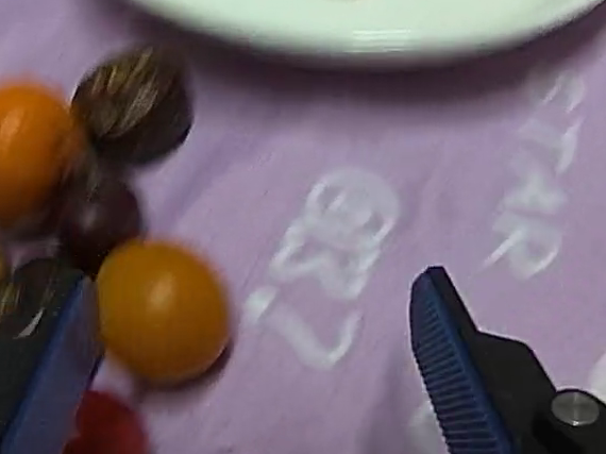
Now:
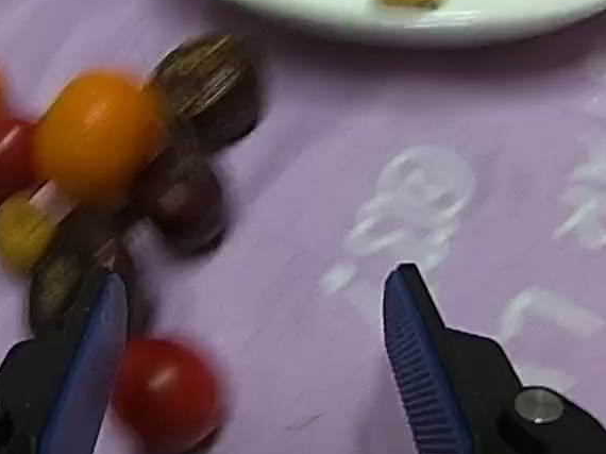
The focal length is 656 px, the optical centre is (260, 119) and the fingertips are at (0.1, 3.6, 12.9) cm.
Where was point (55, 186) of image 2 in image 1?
out of view
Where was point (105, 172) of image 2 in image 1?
[18, 191]
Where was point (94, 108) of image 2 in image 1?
[9, 125]
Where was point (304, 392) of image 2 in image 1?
[230, 417]
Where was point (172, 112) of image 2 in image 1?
[92, 130]
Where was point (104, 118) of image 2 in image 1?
[20, 135]
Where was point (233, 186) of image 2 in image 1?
[151, 207]
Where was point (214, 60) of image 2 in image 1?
[138, 76]
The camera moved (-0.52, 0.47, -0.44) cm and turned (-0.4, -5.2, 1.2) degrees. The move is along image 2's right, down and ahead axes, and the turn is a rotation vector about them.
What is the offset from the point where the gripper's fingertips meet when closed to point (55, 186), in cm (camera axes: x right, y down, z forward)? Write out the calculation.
Match in image 1: out of view, so can't triangulate
Depth ≈ 18.8 cm
Right of the camera ≈ -6.1 cm
Down from the camera ≈ 2.0 cm
Offset = (right, down, depth) - fingertips = (-6.1, 2.0, 18.8) - (0.1, 3.6, 12.9) = (-6.2, -1.6, 5.9) cm
If I closed now, would that point be between the fingertips? no
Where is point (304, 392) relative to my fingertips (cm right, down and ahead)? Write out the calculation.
Match in image 1: (230, 417)
Lens distortion: too large to triangulate
Depth ≈ 16.1 cm
Right of the camera ≈ 1.1 cm
Down from the camera ≈ 7.2 cm
Offset = (right, down, depth) - fingertips = (1.1, 7.2, 16.1) - (0.1, 3.6, 12.9) = (1.0, 3.6, 3.2) cm
If I closed now, would that point be between the fingertips? no
